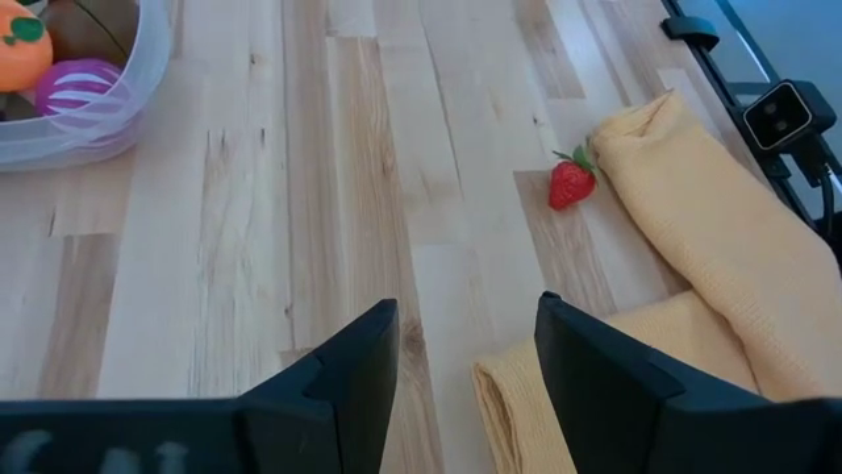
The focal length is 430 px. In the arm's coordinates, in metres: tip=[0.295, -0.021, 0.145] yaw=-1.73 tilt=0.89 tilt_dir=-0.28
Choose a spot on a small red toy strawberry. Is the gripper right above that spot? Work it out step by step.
Small red toy strawberry: at (574, 178)
Spot straight below the gripper: (404, 412)
Offset right in the picture ≈ 0.113 m
Offset up in the picture ≈ 0.151 m
Picture right, in the arm's axes = (cos(yaw), sin(yaw)) = (cos(-1.73), sin(-1.73)) = (-0.159, -0.987)
Picture up, in the arm's axes = (-sin(yaw), cos(yaw)) = (0.987, -0.159)
Move = offset right × picture right + offset up × picture up = 0.113 × (-0.159, -0.987) + 0.151 × (0.987, -0.159) = (0.131, -0.136) m
Goal = tip + move = (0.295, -0.021) + (0.131, -0.136) = (0.426, -0.157) m
Distance to move = √(0.131² + (-0.136)²) = 0.189 m
Lined up (within 0.02 m)? 0.189 ≥ 0.02, so no
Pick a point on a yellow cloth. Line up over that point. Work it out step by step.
Yellow cloth: at (755, 262)
Spot straight below the gripper: (404, 412)
Offset right in the picture ≈ 0.242 m
Offset up in the picture ≈ 0.099 m
Picture right, in the arm's axes = (cos(yaw), sin(yaw)) = (cos(-1.73), sin(-1.73)) = (-0.159, -0.987)
Picture up, in the arm's axes = (-sin(yaw), cos(yaw)) = (0.987, -0.159)
Move = offset right × picture right + offset up × picture up = 0.242 × (-0.159, -0.987) + 0.099 × (0.987, -0.159) = (0.059, -0.255) m
Goal = tip + move = (0.295, -0.021) + (0.059, -0.255) = (0.354, -0.276) m
Distance to move = √(0.059² + (-0.255)²) = 0.262 m
Lined up before the move (within 0.02 m)? 0.262 ≥ 0.02, so no
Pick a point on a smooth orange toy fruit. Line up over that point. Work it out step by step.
Smooth orange toy fruit: at (24, 37)
Spot straight below the gripper: (404, 412)
Offset right in the picture ≈ -0.223 m
Offset up in the picture ≈ 0.176 m
Picture right, in the arm's axes = (cos(yaw), sin(yaw)) = (cos(-1.73), sin(-1.73)) = (-0.159, -0.987)
Picture up, in the arm's axes = (-sin(yaw), cos(yaw)) = (0.987, -0.159)
Move = offset right × picture right + offset up × picture up = -0.223 × (-0.159, -0.987) + 0.176 × (0.987, -0.159) = (0.209, 0.192) m
Goal = tip + move = (0.295, -0.021) + (0.209, 0.192) = (0.504, 0.171) m
Distance to move = √(0.209² + 0.192²) = 0.284 m
Lined up before the move (within 0.02 m)? 0.284 ≥ 0.02, so no
